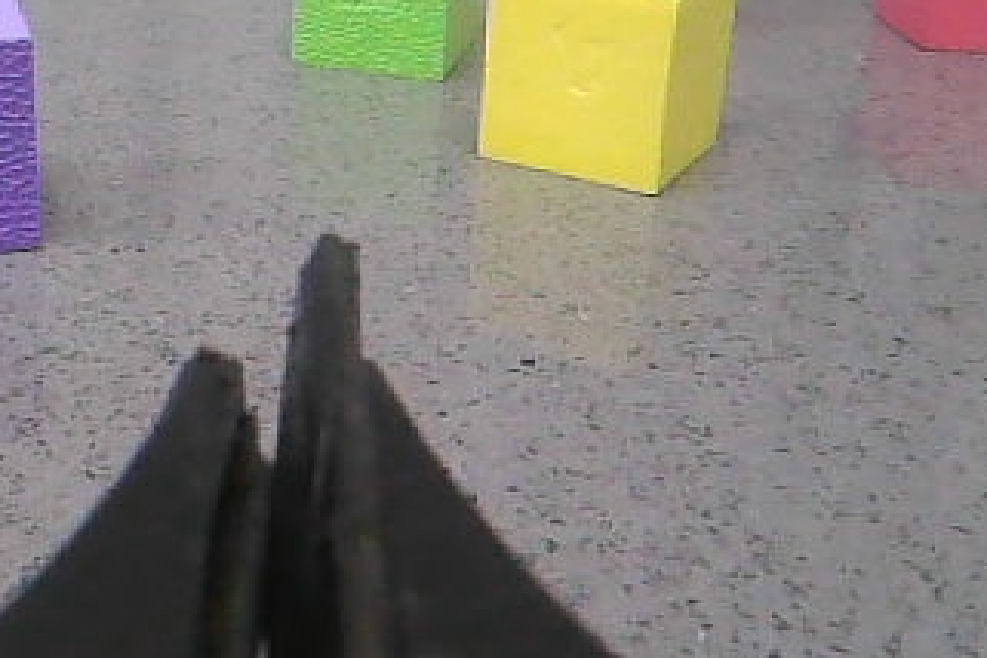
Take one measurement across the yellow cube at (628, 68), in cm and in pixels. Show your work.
True size ~ 7.8 cm
Edges: (485, 48), (723, 82)
Size in pixels = sqrt((723 - 485)**2 + (82 - 48)**2) = 240 px
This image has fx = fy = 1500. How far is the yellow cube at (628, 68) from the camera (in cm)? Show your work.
Distance = focal length * true size / size in pixels = 1500 * 7.8 / 240 = 48.8 cm
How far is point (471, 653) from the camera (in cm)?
7.2
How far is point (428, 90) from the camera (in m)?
0.556
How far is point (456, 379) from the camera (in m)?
0.348
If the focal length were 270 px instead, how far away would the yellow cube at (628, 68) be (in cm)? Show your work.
Distance = focal length * true size / size in pixels = 270 * 7.8 / 240 = 8.8 cm
